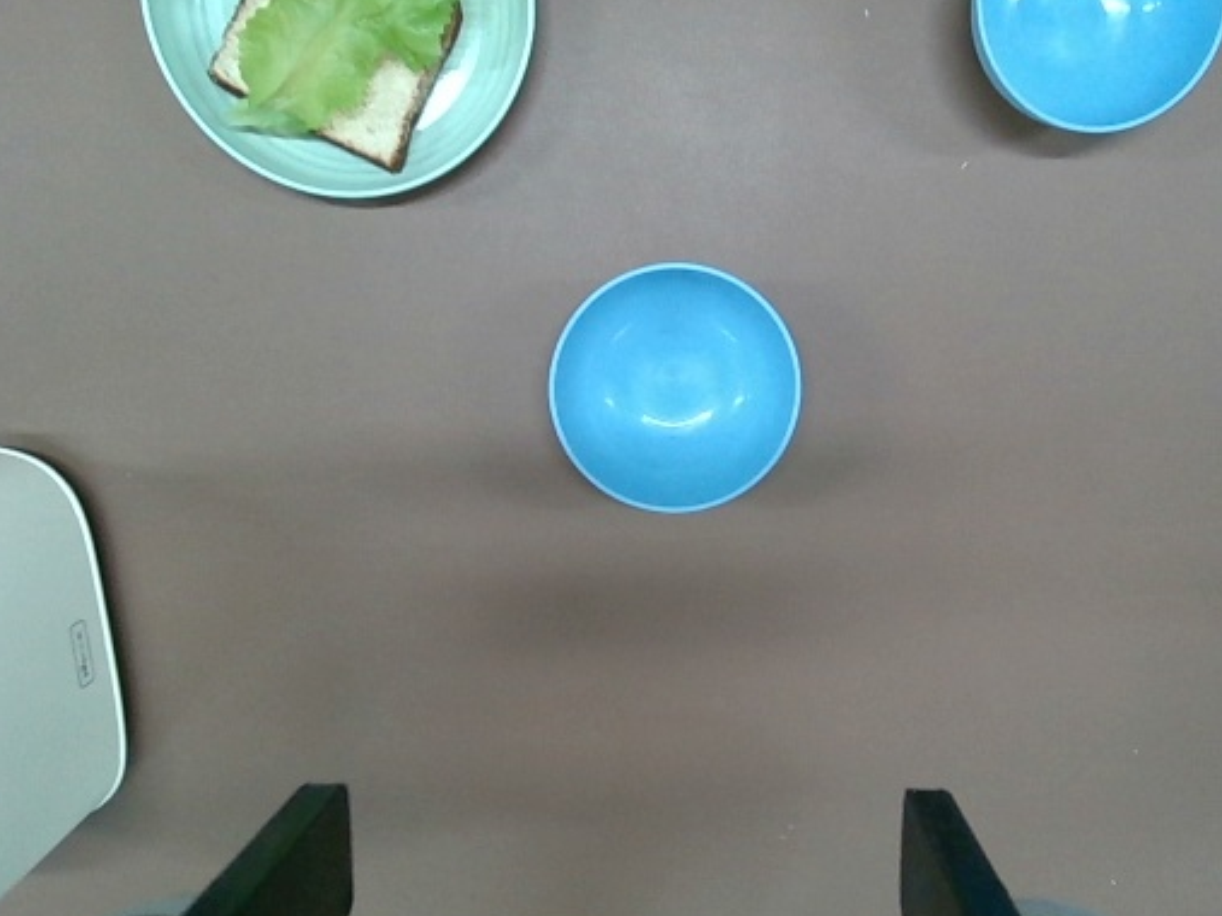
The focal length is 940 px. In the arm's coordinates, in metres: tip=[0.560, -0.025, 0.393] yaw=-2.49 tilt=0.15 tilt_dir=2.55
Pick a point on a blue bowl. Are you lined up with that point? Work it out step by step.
Blue bowl: pixel (673, 379)
Where the gripper would land: (639, 414)
Gap right in the picture ~ 0.020 m
Gap up in the picture ~ 0.019 m
Picture right, in the arm's axes = (cos(yaw), sin(yaw)) = (cos(-2.49), sin(-2.49)) = (-0.795, -0.606)
Picture up, in the arm's axes = (-sin(yaw), cos(yaw)) = (0.606, -0.795)
Move = gap right * picture right + gap up * picture up = 0.020 * (-0.795, -0.606) + 0.019 * (0.606, -0.795) = (-0.004, -0.027) m
Target = tip + move = (0.560, -0.025) + (-0.004, -0.027) = (0.556, -0.052) m
Length of the move = sqrt((-0.004)**2 + (-0.027)**2) = 0.027 m
Lined up (within 0.02 m)? 0.027 >= 0.02, so no
